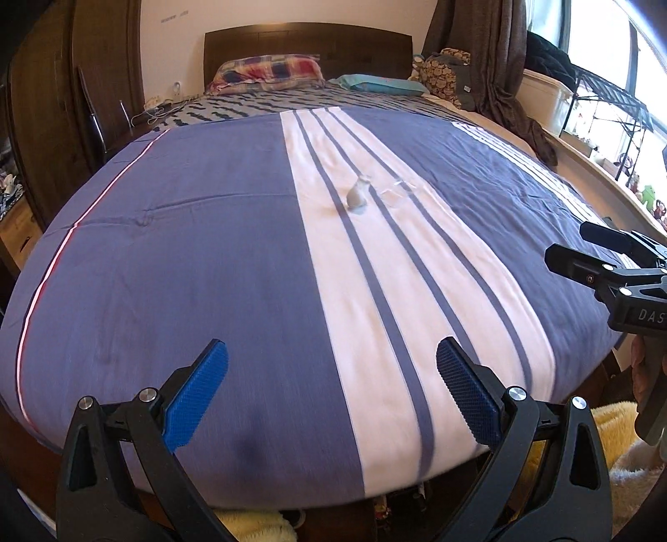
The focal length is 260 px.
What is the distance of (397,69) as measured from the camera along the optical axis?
141.8cm

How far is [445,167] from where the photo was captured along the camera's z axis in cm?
42.3

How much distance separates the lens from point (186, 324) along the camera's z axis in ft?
0.590

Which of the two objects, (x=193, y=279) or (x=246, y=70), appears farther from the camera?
(x=246, y=70)

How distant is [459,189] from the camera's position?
1.189 feet

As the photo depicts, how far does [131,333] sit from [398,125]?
0.739m

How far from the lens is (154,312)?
7.23 inches

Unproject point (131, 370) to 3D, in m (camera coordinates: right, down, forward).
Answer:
(-0.160, 0.080, 0.144)

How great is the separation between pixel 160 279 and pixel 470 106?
1704 millimetres

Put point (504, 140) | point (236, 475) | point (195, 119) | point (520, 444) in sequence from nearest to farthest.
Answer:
point (520, 444) < point (236, 475) < point (195, 119) < point (504, 140)

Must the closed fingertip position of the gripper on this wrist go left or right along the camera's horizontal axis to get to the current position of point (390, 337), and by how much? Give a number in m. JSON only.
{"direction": "right", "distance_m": 0.042}

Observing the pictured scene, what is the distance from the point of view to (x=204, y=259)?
0.231m

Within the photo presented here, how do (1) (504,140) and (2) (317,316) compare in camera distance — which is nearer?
(2) (317,316)

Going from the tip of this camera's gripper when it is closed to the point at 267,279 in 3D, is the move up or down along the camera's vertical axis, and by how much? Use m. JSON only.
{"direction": "up", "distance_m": 0.026}

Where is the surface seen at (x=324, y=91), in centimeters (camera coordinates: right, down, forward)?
(-4.7, -89.7, 107.7)

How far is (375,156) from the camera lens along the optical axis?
42.8 cm

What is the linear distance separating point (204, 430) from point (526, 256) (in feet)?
1.189

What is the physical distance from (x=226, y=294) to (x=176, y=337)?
58mm

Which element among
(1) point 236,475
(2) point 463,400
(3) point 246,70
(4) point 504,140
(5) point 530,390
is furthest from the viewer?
(3) point 246,70

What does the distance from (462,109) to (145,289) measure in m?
1.677

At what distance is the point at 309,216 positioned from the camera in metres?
0.286

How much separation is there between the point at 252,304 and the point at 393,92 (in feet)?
5.056

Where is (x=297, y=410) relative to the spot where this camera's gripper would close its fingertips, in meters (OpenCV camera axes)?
(-0.023, 0.055, 0.014)

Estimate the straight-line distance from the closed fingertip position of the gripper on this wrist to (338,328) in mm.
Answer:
57

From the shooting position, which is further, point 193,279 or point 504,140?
point 504,140

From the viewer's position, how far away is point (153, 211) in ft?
0.951

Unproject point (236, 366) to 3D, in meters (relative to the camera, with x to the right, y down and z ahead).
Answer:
(-0.068, 0.068, 0.161)
